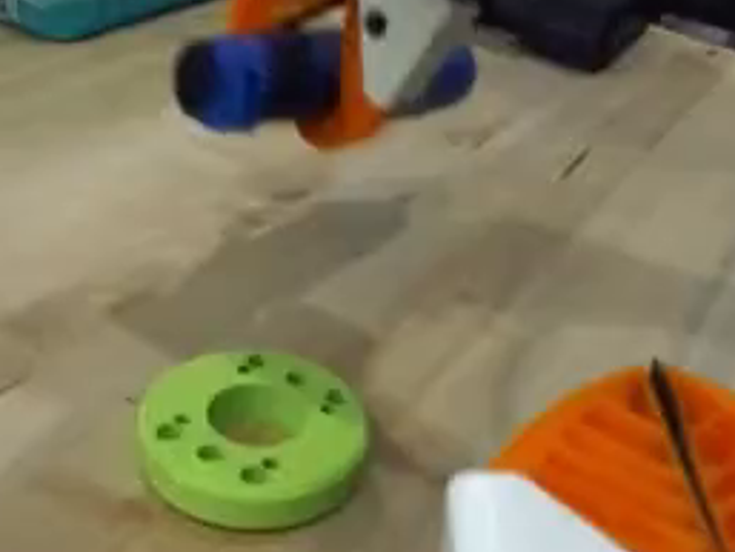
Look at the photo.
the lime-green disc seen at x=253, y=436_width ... 85mm
